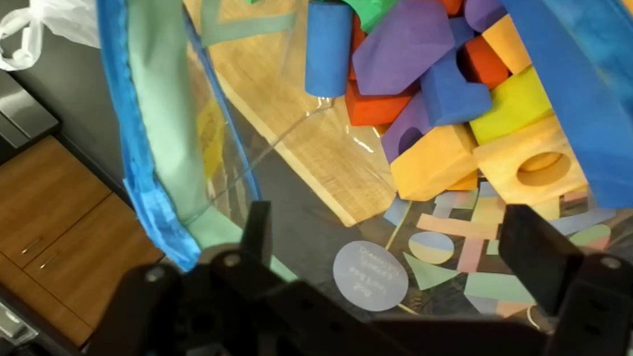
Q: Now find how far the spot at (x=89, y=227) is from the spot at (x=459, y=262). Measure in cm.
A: Roughly 247.7 centimetres.
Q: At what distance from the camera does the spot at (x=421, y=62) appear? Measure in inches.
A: Roughly 12.0 inches.
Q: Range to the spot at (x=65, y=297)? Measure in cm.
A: Roughly 215.9 centimetres.
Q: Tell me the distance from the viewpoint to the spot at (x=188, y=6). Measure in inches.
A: Roughly 9.1 inches.
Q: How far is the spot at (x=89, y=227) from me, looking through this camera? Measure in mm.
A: Roughly 2373 millimetres.
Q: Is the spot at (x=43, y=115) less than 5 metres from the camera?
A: Yes.
